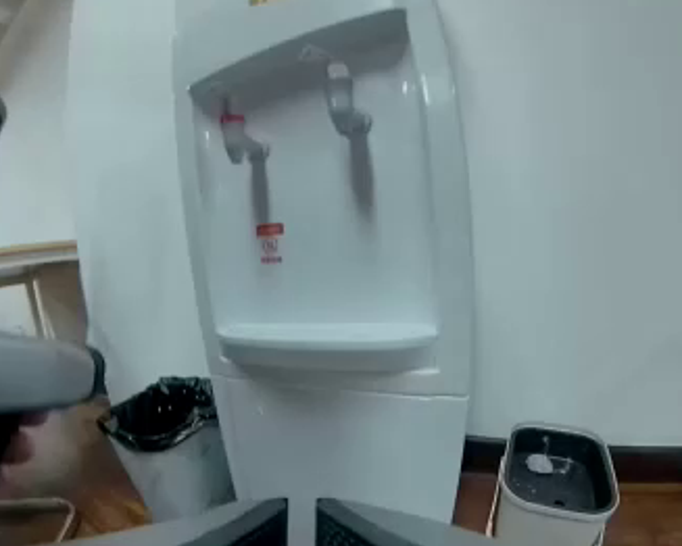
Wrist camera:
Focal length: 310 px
Q: Measure the surface at <132, 73> to the surface at <482, 461>, straight line. I need it in centimeters. Leave out the unit.
A: 122.9
Q: What's the z-distance of the surface at <482, 461> from the camera, in centimeters? Leave out the unit.
A: 60.8
Q: How far is the surface at <595, 299> to the surface at <303, 276>, in centimeters? Leave out the unit.
A: 56.9
